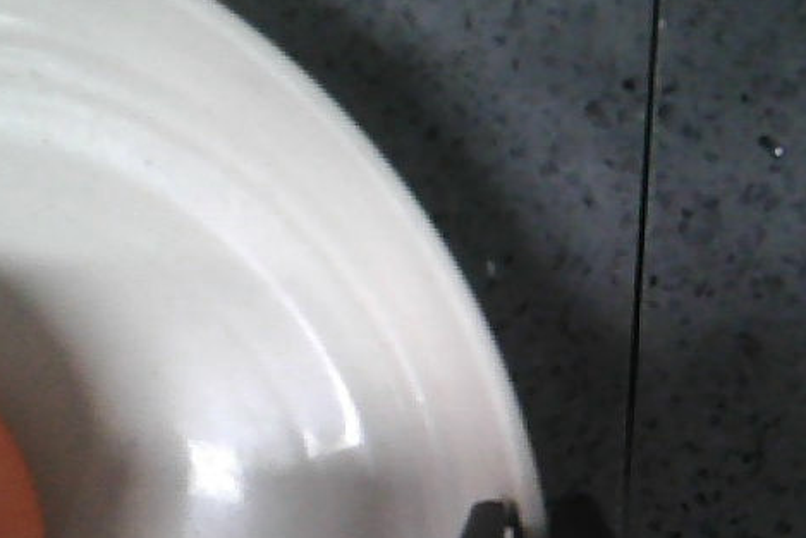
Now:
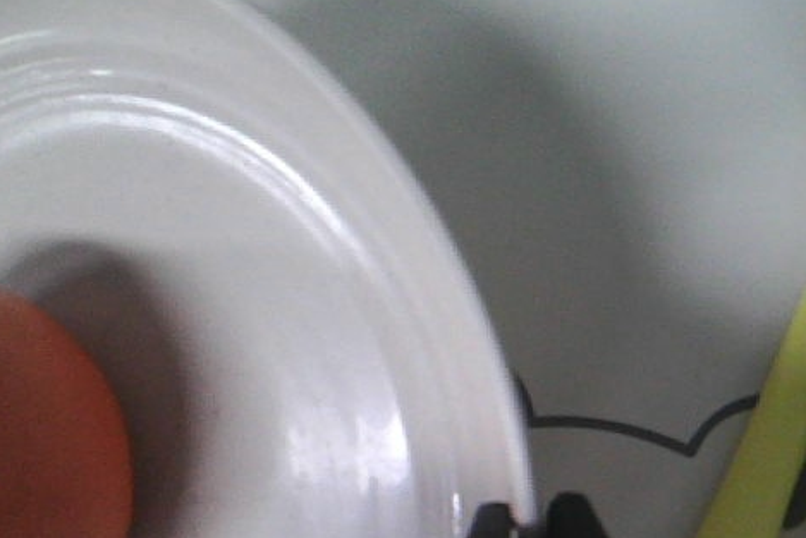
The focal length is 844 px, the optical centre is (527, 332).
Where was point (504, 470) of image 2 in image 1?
moved
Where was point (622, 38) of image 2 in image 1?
out of view
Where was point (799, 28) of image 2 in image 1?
out of view
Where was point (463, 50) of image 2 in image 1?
out of view
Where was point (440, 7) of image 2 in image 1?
out of view
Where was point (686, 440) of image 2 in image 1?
out of view
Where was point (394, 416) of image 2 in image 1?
moved
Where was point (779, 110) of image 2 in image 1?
out of view
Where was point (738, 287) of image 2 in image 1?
out of view
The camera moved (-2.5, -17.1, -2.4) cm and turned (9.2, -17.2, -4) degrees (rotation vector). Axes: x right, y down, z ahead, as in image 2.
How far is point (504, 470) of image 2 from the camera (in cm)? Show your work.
In image 1: it moved, so can't triangulate
Depth by eye ≈ 12.1 cm
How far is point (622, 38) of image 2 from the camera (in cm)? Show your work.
In image 1: out of view, so can't triangulate
Depth by eye ≈ 18.7 cm
